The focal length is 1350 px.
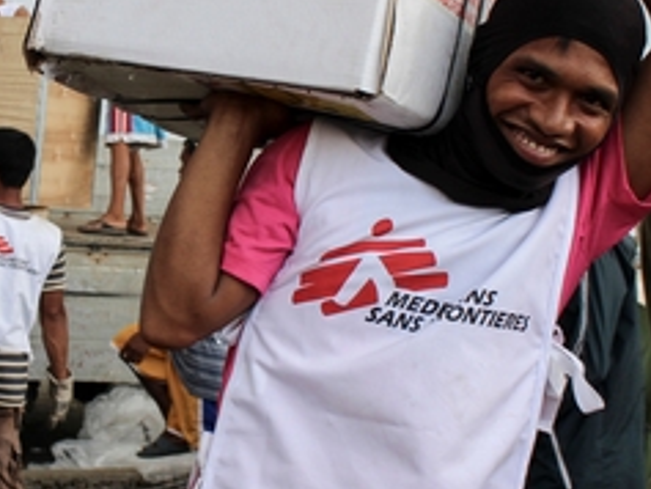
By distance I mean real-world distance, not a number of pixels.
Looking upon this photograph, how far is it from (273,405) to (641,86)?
2.41 feet

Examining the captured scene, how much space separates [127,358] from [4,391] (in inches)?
32.6

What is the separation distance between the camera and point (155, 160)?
11622 mm

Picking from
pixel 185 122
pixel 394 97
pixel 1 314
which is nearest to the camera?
pixel 394 97

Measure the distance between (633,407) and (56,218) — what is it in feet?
21.5

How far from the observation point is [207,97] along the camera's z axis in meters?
2.09

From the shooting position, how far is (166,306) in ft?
6.64

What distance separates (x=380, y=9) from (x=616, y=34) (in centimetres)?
37

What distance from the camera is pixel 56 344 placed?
6.48 m

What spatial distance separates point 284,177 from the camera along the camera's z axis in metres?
2.07

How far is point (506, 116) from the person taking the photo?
201 cm

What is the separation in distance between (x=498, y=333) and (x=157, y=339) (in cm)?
51

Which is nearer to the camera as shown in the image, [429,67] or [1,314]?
[429,67]

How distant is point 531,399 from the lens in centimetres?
208

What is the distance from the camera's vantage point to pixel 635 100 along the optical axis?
210 cm

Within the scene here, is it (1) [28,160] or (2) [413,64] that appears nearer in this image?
(2) [413,64]

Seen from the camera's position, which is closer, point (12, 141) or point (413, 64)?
point (413, 64)

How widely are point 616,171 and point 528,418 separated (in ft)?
1.31

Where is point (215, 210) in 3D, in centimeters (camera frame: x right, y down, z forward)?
(-17, -5, 203)

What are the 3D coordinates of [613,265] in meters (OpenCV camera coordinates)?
(0.76, 0.05, 3.73)

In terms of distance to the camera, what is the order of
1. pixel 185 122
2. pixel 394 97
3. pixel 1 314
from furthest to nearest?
pixel 1 314
pixel 185 122
pixel 394 97

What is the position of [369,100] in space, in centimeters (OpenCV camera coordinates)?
(6, -20, 188)

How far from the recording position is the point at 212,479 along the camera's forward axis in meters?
2.01
